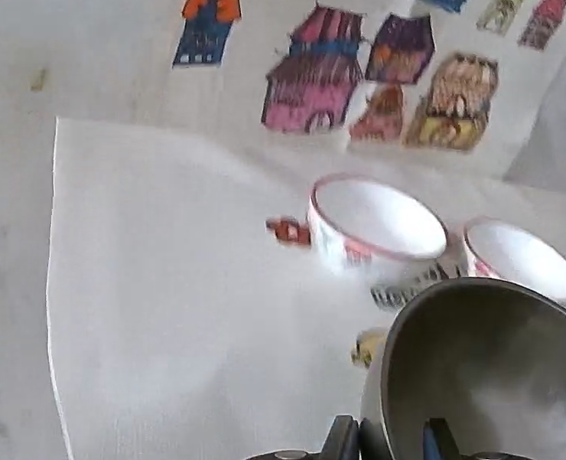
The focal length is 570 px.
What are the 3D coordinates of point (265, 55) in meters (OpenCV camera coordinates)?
(-0.018, -0.141, 0.449)

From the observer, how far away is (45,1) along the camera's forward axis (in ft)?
1.22

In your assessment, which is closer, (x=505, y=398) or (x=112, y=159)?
(x=505, y=398)

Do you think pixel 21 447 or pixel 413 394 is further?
pixel 21 447

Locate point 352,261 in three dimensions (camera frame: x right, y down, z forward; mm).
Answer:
(40, 18, 327)

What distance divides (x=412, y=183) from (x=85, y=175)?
0.28 m

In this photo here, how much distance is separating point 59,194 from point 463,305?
26.2cm

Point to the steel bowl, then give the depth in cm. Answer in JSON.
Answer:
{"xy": [511, 373], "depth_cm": 19.2}

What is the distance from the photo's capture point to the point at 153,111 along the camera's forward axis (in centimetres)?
44.7

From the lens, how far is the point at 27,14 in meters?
0.37

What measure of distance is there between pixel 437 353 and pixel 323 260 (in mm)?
180

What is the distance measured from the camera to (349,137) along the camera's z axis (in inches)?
20.24

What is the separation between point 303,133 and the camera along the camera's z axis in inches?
19.69

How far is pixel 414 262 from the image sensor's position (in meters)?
0.33

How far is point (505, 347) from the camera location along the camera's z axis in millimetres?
194

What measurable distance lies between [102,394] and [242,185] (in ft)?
0.70

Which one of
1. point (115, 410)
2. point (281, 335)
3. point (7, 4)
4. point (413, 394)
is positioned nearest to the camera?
point (413, 394)

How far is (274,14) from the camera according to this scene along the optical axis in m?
0.43
